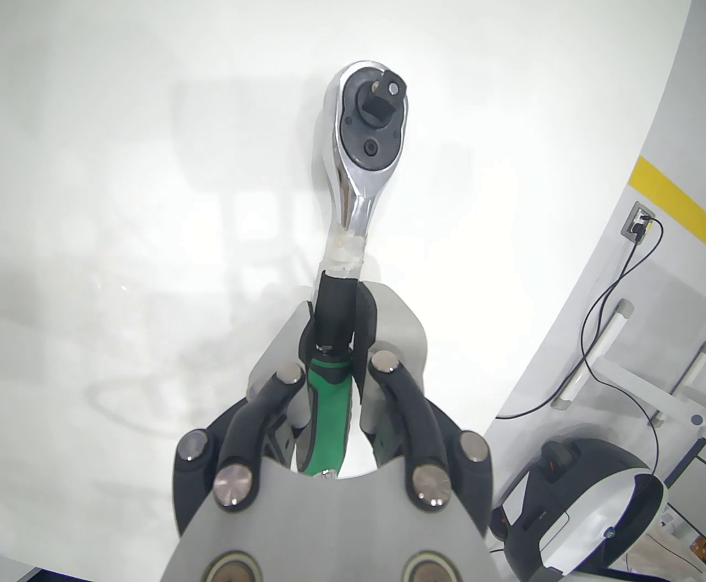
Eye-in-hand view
### depth check: pixel 101,465 vs pixel 294,348, which is farther
pixel 101,465

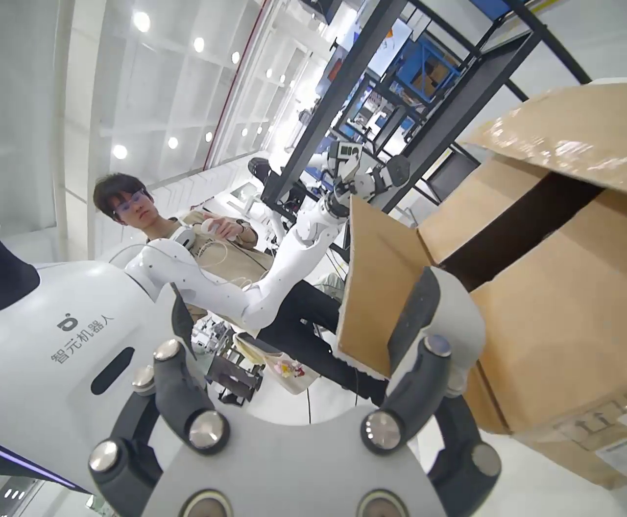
### depth check: pixel 516,406 vs pixel 408,29, which is farther
pixel 408,29

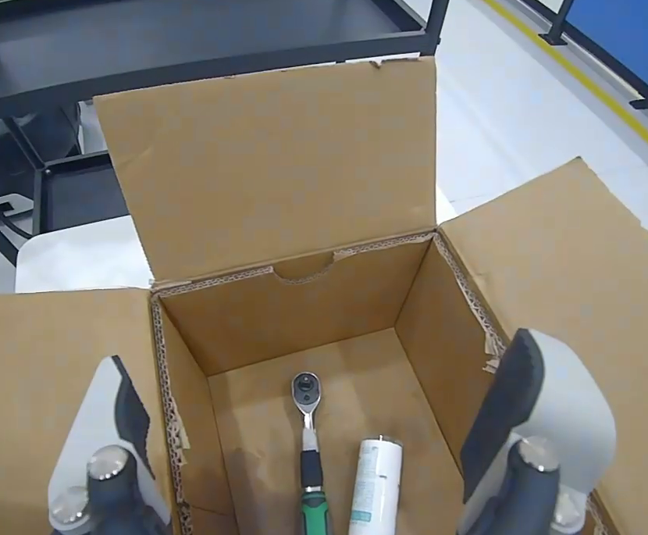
### depth check: pixel 67,1 vs pixel 62,388, which is farther
pixel 67,1

